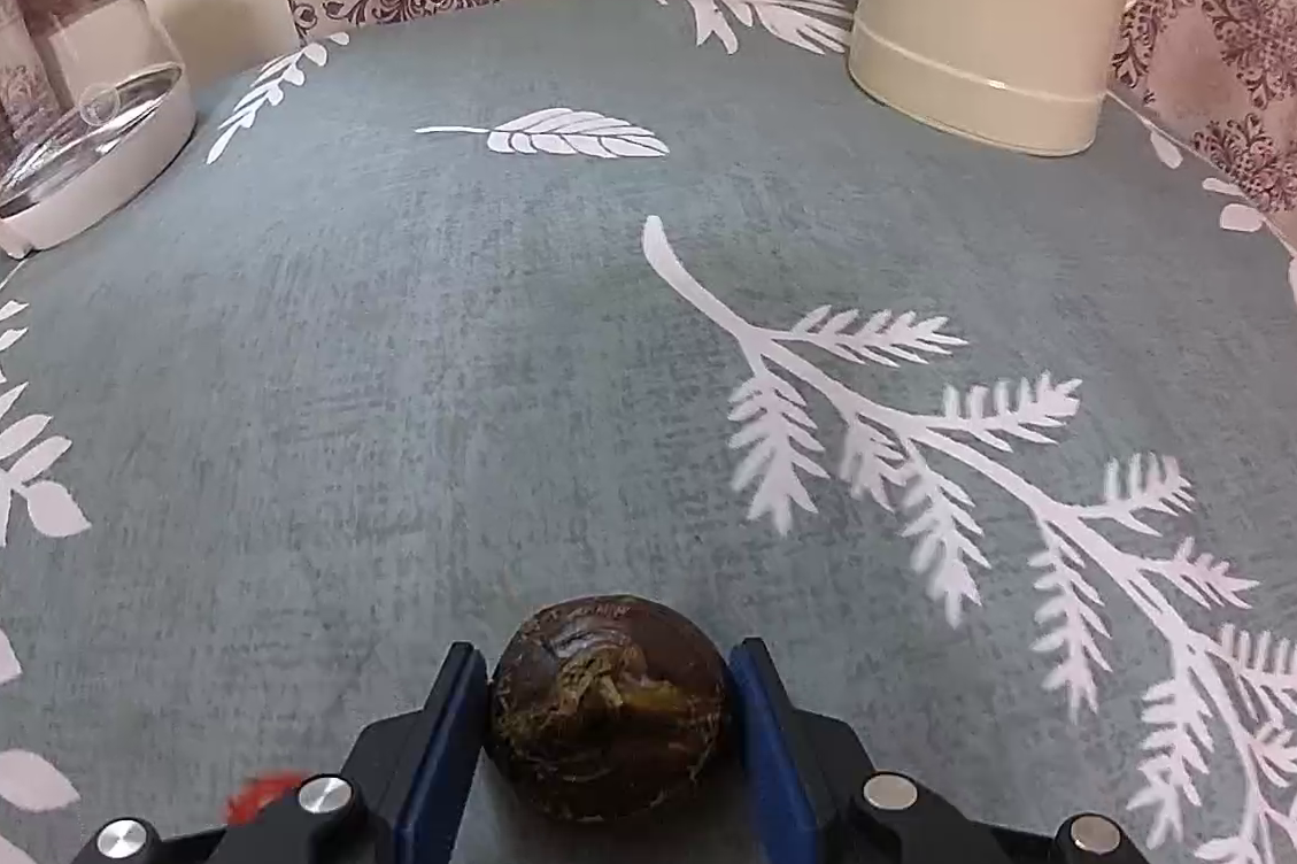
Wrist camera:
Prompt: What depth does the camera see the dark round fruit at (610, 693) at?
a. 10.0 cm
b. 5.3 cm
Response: a

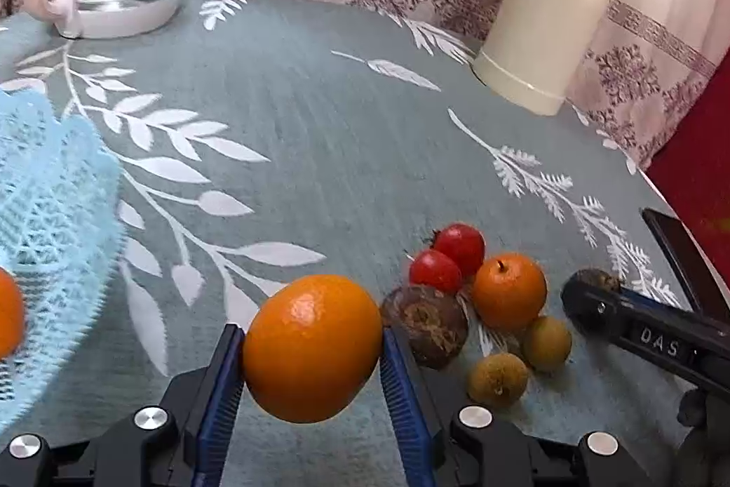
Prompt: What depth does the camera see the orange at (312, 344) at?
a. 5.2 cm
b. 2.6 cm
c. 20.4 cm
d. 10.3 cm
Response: d

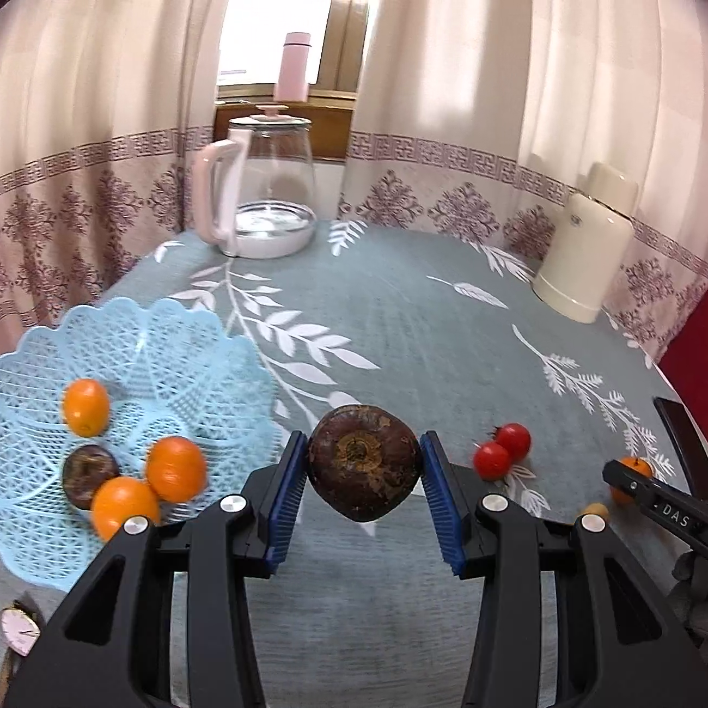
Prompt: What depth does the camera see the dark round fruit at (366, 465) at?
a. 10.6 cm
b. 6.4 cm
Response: a

